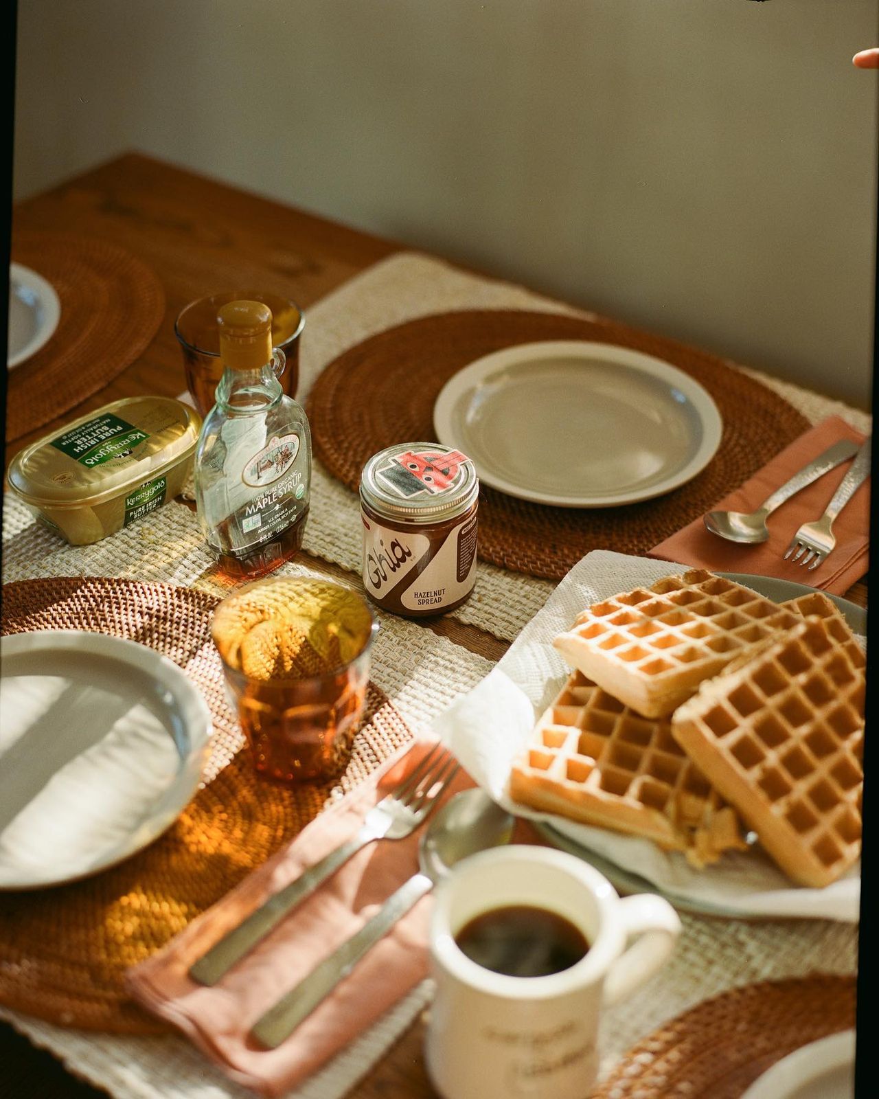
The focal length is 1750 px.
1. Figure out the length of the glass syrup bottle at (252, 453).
Around 179 millimeters long.
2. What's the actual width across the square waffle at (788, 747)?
About 94 millimeters.
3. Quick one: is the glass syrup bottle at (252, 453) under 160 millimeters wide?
yep
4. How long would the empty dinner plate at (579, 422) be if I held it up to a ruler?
Estimated 223 millimeters.
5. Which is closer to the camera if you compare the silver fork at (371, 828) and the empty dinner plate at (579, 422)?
The nearer one is the silver fork.
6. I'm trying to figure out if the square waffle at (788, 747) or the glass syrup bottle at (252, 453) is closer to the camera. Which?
The square waffle, I think.
